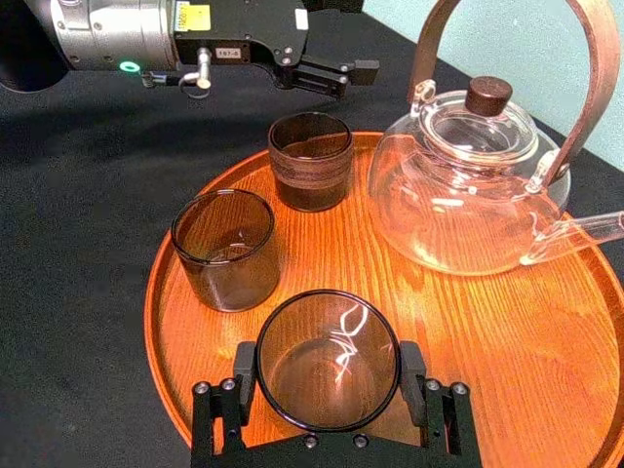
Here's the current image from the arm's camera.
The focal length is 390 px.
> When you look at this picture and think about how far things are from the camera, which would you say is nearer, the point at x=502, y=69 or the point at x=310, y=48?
The point at x=502, y=69
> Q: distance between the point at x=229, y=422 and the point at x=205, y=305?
Roughly 13.8 cm
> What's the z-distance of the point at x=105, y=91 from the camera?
Roughly 49.6 cm
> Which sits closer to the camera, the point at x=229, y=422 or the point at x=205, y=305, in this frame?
The point at x=229, y=422
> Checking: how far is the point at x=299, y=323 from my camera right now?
Roughly 19.9 cm
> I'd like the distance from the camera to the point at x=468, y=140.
Roughly 25.0 cm
